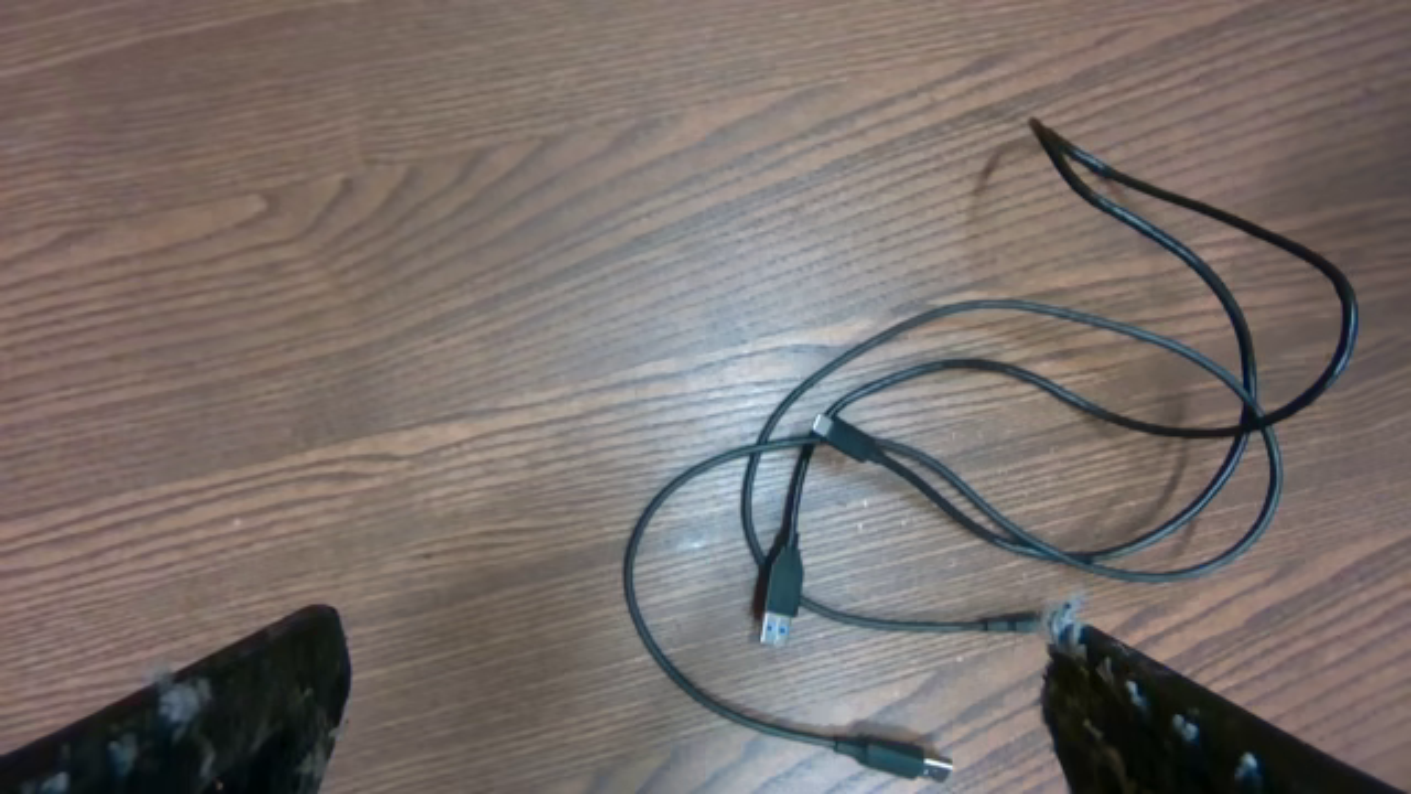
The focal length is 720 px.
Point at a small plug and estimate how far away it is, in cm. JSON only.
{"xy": [785, 563], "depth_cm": 30.7}
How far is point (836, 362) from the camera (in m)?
0.336
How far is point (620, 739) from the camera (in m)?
0.303
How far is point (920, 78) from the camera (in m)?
0.364
